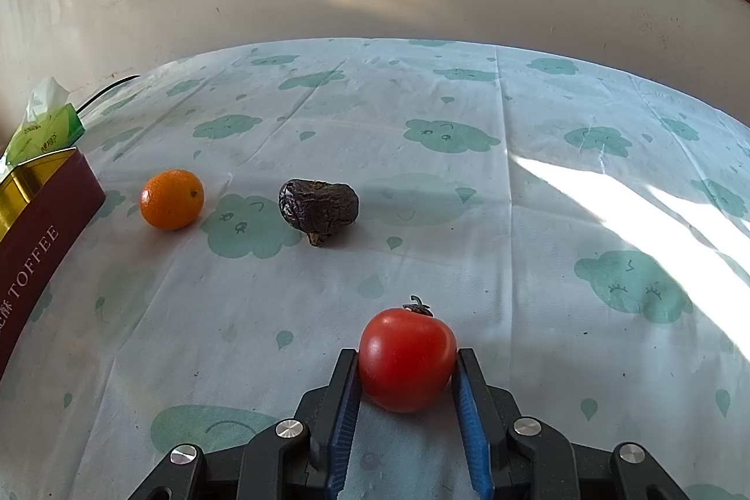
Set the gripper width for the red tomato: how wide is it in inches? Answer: 1.3 inches
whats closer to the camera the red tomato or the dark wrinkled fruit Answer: the red tomato
